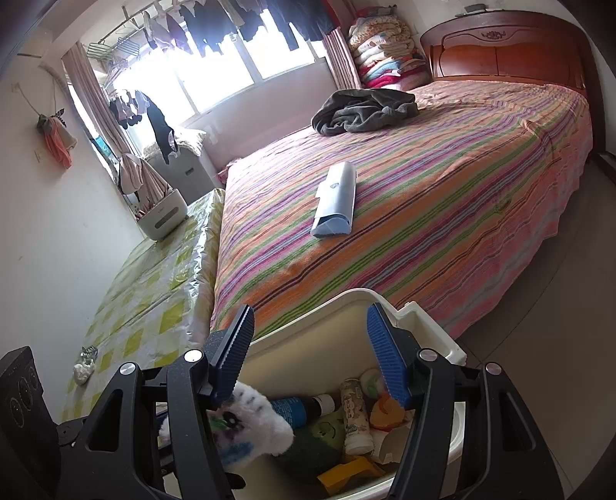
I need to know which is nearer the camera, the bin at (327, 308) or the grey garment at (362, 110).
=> the bin
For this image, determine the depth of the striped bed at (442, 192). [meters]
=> 0.293 m
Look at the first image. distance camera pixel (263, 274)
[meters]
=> 0.294 m
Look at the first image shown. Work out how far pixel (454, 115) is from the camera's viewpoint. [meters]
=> 0.539 m
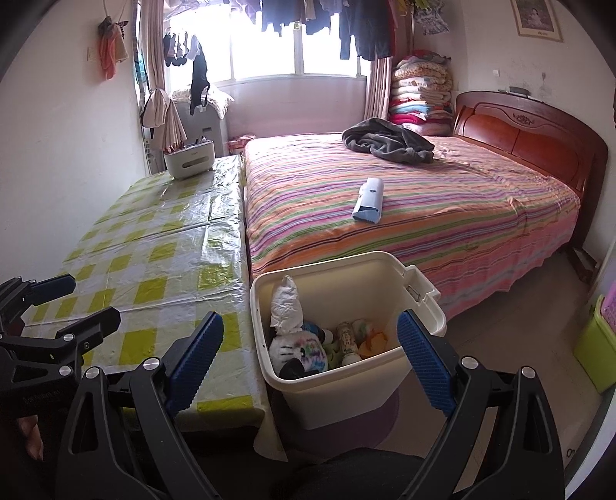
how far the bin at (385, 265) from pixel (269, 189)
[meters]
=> 0.395 m
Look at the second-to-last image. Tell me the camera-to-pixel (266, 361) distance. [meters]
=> 0.211 m
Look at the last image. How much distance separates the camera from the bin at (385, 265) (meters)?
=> 0.349 m
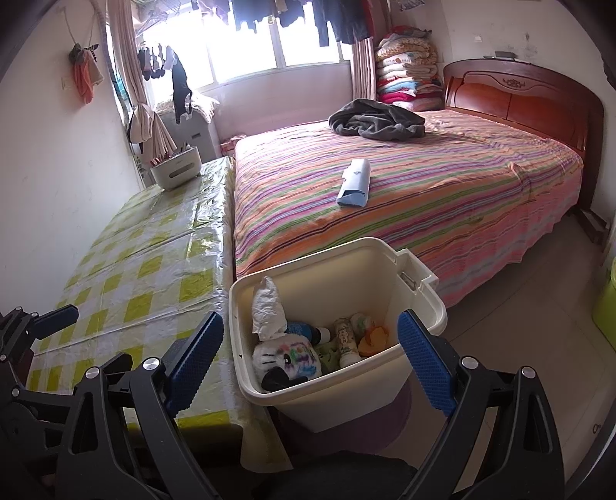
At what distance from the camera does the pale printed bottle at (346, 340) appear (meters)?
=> 0.332 m
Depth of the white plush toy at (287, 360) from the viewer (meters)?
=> 0.234 m
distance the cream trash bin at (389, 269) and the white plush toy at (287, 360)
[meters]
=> 0.171 m
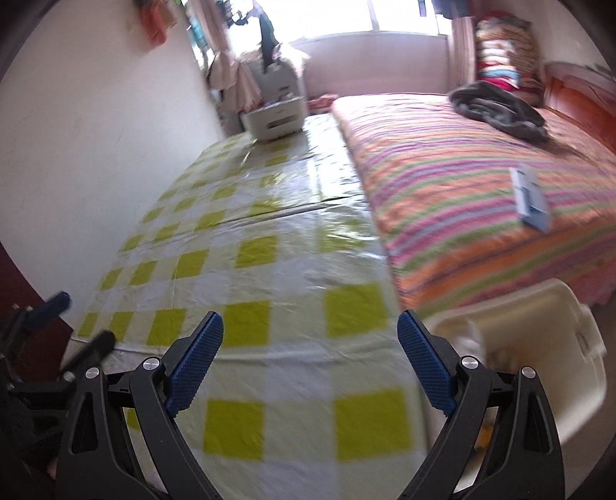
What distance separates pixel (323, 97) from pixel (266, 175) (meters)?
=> 1.948 m
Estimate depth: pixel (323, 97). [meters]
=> 1.925 m
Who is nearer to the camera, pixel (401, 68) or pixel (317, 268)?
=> pixel (317, 268)
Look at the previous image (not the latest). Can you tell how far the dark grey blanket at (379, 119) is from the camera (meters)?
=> 0.783 m
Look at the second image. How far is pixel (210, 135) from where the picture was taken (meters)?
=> 1.876 m
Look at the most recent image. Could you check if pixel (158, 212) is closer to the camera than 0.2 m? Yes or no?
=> no
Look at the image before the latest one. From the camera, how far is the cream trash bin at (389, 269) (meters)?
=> 0.300 m
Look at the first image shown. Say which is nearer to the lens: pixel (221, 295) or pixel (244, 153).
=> pixel (221, 295)
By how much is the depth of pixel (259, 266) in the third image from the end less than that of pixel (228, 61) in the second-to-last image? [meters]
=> 1.522 m
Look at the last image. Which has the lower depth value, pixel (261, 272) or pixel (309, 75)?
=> pixel (261, 272)
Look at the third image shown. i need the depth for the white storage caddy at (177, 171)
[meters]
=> 0.762 m
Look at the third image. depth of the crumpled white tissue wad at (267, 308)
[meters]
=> 0.261 m
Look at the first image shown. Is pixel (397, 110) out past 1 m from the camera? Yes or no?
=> no
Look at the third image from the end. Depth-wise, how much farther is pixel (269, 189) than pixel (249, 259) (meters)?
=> 0.178 m
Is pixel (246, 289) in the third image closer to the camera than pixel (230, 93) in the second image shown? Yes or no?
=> yes
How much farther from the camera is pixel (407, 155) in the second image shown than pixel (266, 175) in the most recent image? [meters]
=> 0.285 m
